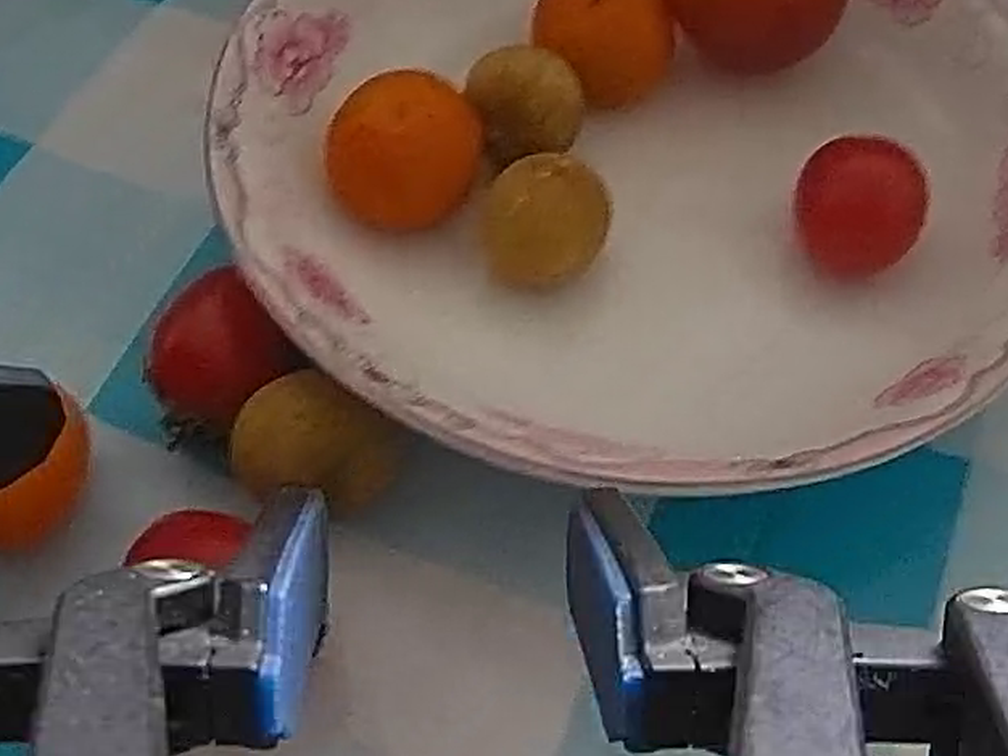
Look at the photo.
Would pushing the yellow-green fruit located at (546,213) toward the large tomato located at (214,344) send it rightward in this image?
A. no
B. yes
A
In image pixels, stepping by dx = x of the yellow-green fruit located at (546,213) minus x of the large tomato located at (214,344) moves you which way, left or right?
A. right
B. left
A
